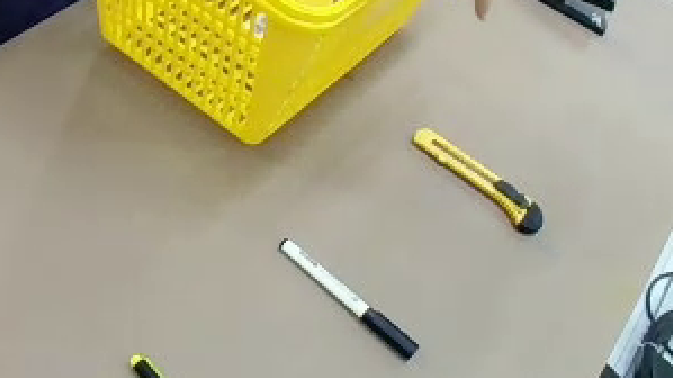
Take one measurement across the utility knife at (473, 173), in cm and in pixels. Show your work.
Physical span ≈ 14.7 cm
Opposite edges: (418, 128), (540, 228)
Apparent span = sqrt((540 - 418)^2 + (228 - 128)^2) = 158 px
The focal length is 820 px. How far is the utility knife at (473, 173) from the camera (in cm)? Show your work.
Depth = focal length * physical span / apparent span = 820 * 14.7 / 158 = 76.3 cm
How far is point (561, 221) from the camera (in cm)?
73.8
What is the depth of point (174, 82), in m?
0.69
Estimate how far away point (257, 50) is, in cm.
58.7
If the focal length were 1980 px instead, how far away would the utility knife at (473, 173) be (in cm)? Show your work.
Depth = focal length * physical span / apparent span = 1980 * 14.7 / 158 = 184.2 cm
